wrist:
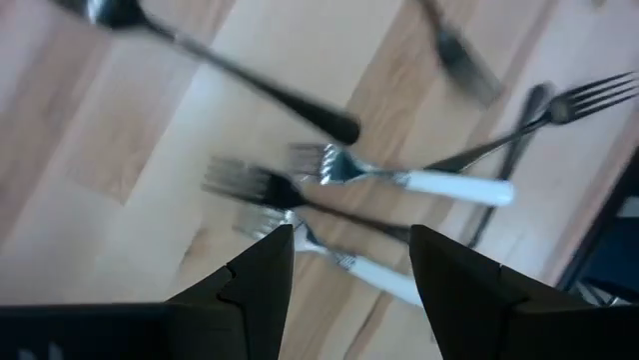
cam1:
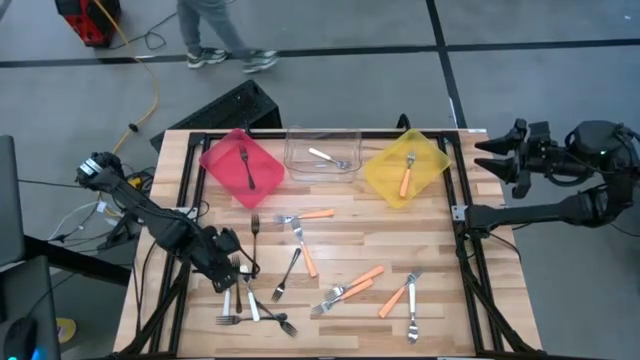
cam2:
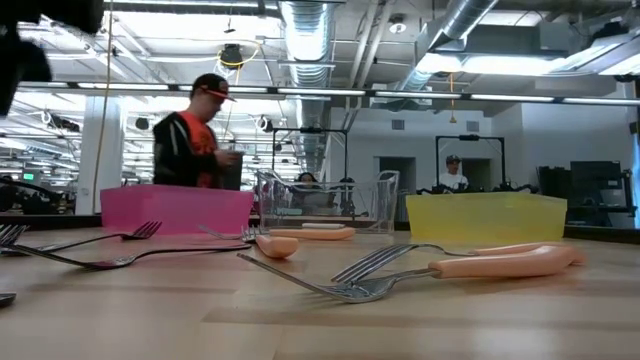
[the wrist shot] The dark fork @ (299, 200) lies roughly 101 millimeters from the fingertips.
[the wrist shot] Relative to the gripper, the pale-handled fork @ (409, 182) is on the right.
